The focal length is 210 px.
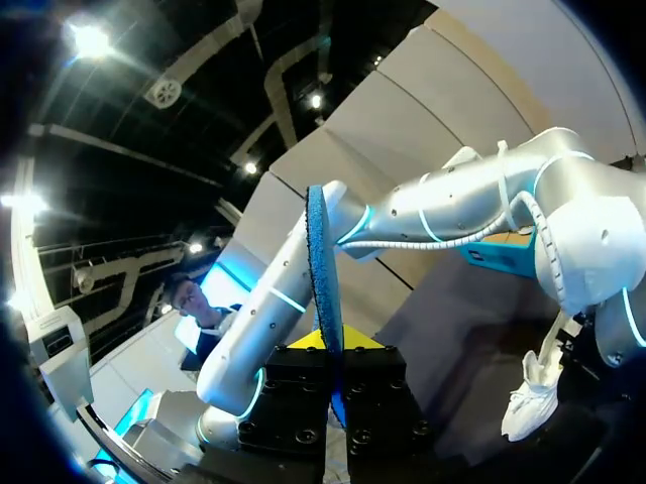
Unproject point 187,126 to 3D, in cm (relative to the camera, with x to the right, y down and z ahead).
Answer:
(-292.9, -238.0, 287.4)

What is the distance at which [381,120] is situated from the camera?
1692mm

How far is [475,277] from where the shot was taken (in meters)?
0.65

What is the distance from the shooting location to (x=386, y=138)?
1752mm

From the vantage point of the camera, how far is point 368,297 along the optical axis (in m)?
1.85

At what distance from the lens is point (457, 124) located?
1.55 metres

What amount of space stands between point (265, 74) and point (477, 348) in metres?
5.14

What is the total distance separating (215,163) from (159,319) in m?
3.83

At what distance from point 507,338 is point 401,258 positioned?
4.529ft

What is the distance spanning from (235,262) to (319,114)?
185.04 inches

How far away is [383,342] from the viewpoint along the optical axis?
0.88 metres

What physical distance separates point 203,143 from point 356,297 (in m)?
4.50

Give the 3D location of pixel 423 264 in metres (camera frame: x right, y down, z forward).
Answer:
(0.785, 0.151, 1.820)

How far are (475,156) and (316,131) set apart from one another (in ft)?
4.96

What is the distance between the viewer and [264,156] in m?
5.16

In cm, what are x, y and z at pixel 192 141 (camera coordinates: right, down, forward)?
(-304.6, -224.3, 329.4)

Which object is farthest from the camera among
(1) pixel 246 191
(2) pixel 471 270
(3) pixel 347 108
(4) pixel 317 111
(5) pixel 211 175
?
(1) pixel 246 191

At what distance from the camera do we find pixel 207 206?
517.6 centimetres

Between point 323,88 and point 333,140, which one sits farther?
point 323,88

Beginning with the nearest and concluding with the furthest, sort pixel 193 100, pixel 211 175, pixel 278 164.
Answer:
pixel 278 164 → pixel 193 100 → pixel 211 175

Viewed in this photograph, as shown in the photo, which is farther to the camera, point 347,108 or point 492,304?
point 347,108

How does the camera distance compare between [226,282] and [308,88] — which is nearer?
[226,282]

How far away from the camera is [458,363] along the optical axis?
0.47 meters
